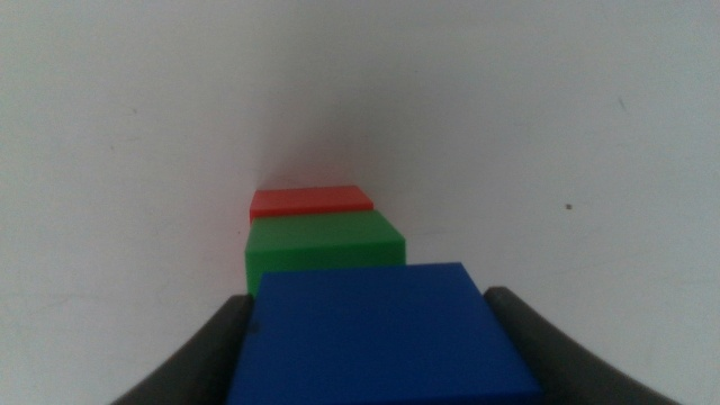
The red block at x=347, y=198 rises 3.1 centimetres from the tabletop.
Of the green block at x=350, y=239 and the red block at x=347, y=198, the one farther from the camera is the red block.
